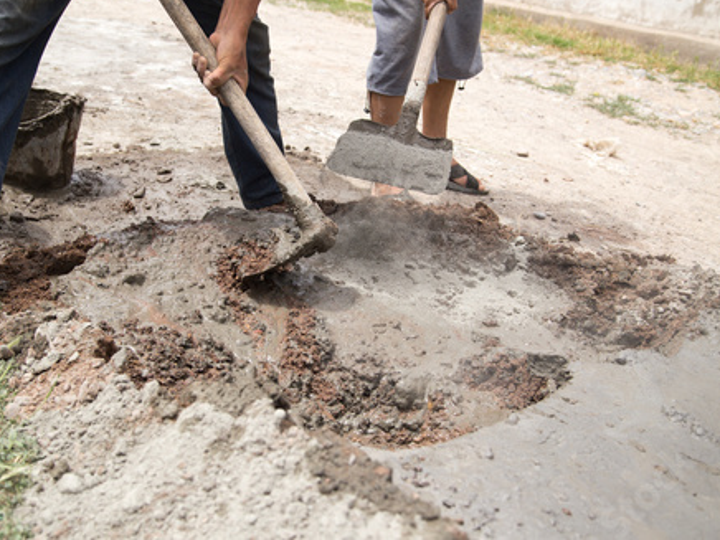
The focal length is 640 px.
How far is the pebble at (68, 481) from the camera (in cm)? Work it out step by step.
Endpoints: (56, 484), (83, 484)
True size ≈ 6.5 cm
Apparent size = 83 - 56 = 27 px
Distance = focal length * true size / apparent size = 640 * 6.5 / 27 = 154.1 cm
